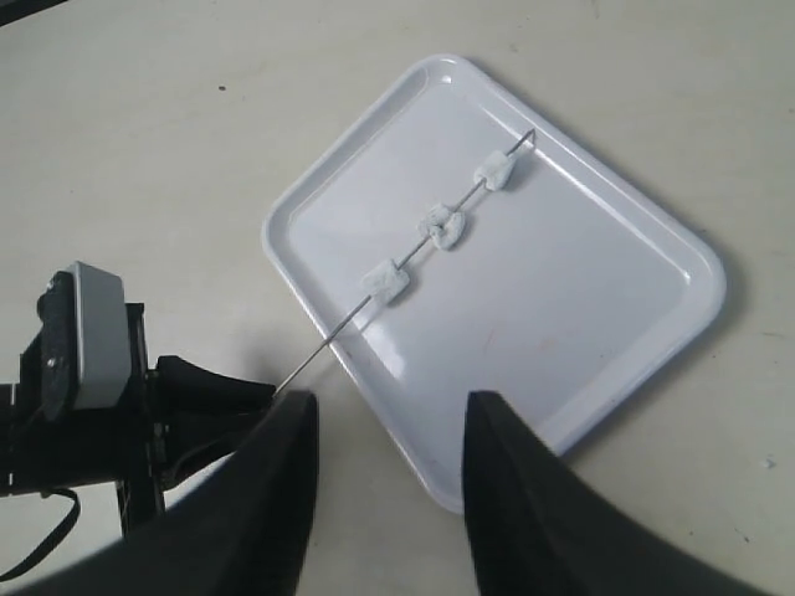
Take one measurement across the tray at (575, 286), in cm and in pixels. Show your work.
Actual size ≈ 19.4 cm
Opposite edges: (354, 379), (598, 162)
Apparent size = sqrt((598 - 354)^2 + (379 - 162)^2) = 327 px
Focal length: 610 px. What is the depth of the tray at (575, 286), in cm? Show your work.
Distance from the camera = focal length * actual size / apparent size = 610 * 19.4 / 327 = 36.2 cm
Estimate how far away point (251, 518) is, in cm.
7.4
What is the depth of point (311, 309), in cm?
40.8
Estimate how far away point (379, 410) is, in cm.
36.3
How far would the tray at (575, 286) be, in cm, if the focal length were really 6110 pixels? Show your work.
Distance from the camera = focal length * actual size / apparent size = 6110 * 19.4 / 327 = 362.5 cm
